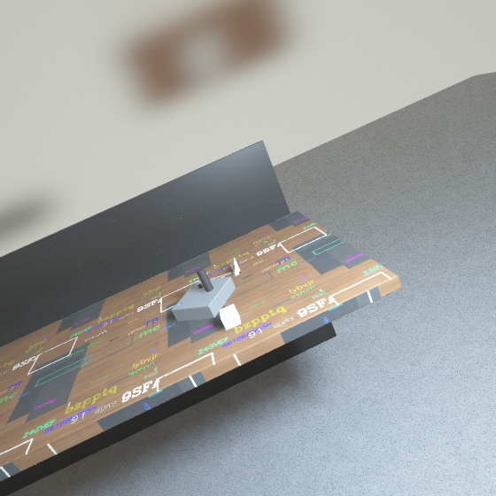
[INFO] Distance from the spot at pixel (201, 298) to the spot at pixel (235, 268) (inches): 6
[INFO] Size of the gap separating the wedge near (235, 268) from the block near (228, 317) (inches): 8
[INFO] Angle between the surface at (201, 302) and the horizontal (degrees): 1
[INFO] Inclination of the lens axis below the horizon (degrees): 21
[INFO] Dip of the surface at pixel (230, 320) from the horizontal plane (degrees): 90
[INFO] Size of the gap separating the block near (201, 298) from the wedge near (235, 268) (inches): 2
